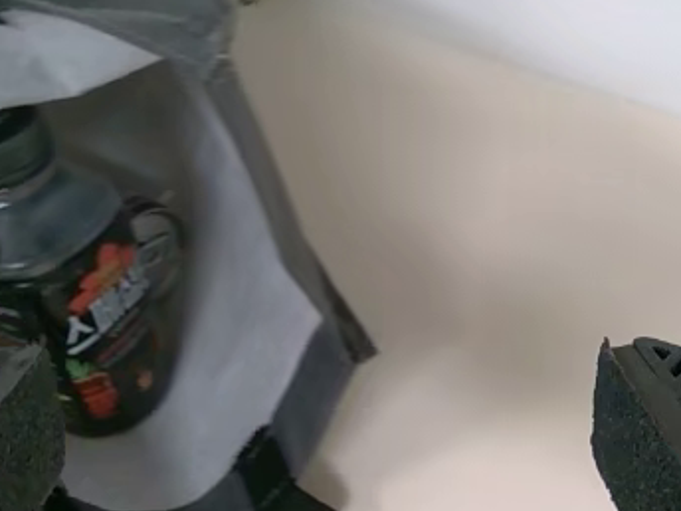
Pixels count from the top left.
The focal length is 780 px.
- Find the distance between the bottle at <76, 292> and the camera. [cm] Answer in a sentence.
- The range from the camera to the bottle at <76, 292> is 31.9 cm.
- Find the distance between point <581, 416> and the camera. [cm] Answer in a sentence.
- The range from the camera to point <581, 416> is 34.6 cm.
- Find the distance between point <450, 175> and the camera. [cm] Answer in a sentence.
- The range from the camera to point <450, 175> is 44.3 cm.
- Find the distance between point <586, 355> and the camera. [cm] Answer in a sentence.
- The range from the camera to point <586, 355> is 36.2 cm.
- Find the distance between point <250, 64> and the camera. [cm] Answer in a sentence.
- The range from the camera to point <250, 64> is 53.4 cm.
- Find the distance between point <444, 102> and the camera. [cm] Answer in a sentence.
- The range from the camera to point <444, 102> is 47.5 cm.
